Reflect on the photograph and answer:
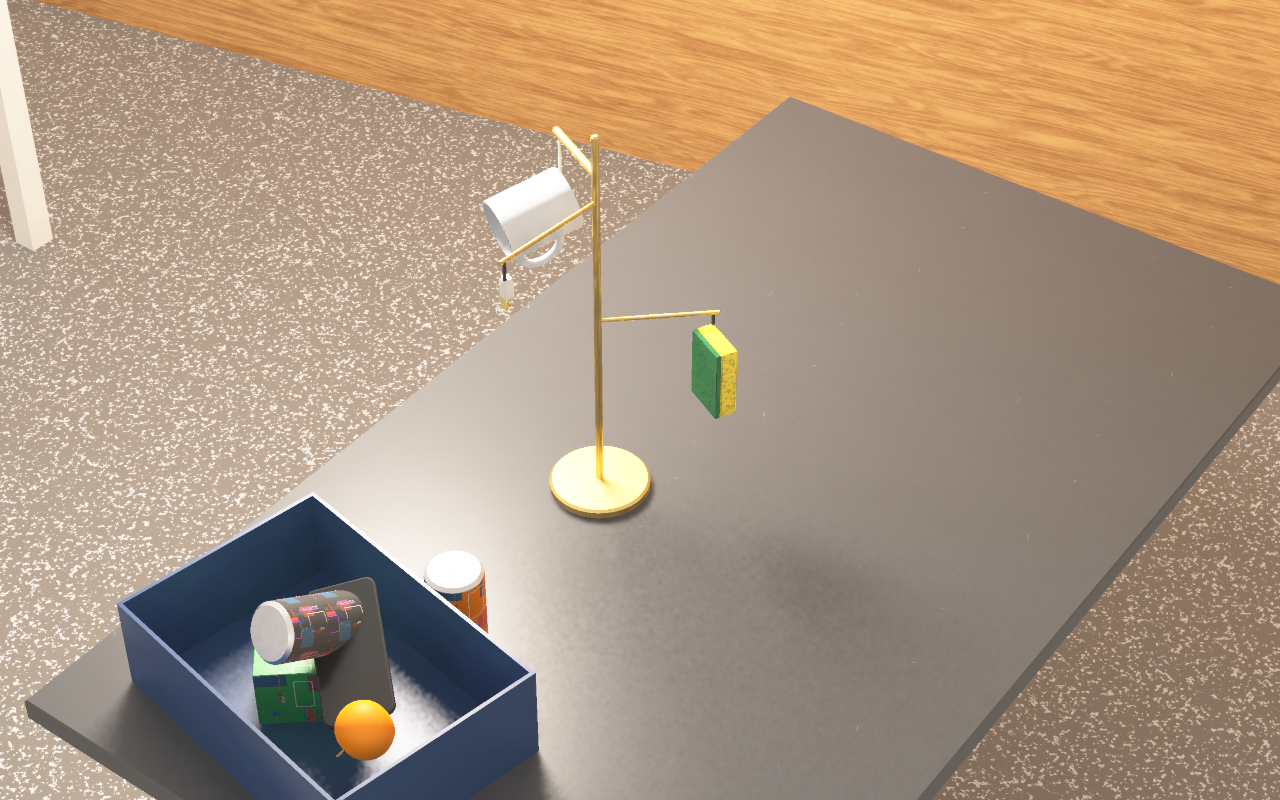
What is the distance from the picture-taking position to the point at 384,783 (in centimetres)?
234.9

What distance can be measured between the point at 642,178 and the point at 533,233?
7.331 ft

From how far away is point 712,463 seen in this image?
2875 millimetres

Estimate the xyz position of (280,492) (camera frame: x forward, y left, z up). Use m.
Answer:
(4.111, 0.624, -0.160)

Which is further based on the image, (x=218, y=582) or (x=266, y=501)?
(x=266, y=501)

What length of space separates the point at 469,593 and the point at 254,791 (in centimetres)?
30.6

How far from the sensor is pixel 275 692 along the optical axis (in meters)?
2.515

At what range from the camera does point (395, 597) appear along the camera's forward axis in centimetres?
260.7

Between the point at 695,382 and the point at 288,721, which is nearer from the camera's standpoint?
the point at 288,721

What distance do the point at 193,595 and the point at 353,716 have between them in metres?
0.312

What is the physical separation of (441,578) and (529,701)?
0.585 feet

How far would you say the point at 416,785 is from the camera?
2.390 meters

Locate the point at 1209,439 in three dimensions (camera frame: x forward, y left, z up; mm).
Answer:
(2909, -699, -48)

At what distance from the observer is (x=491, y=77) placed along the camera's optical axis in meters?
4.947

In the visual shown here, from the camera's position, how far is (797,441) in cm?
290.6

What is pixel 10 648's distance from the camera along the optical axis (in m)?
3.823

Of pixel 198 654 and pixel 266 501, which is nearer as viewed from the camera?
pixel 198 654
